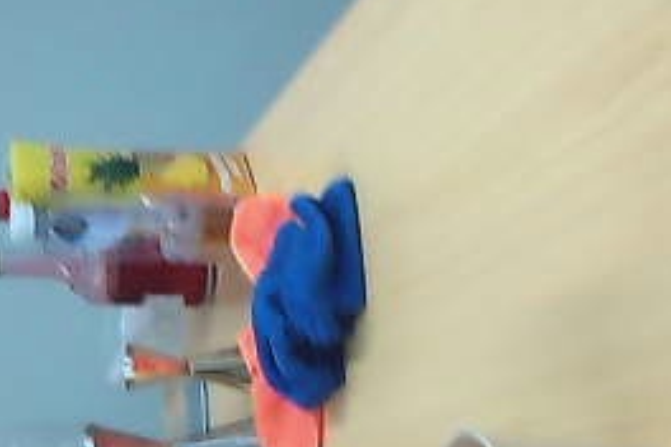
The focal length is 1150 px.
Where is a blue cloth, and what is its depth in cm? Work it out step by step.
Pixel: (313, 280)
Endpoints: (308, 196), (308, 407)
Size in the image = 407 - 196 = 211 px
Actual size ≈ 16.3 cm
Distance from the camera = focal length · actual size / size in the image = 1150 · 16.3 / 211 = 88.8 cm
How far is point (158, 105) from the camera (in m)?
2.362
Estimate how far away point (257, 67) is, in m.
2.483
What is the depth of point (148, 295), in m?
1.257
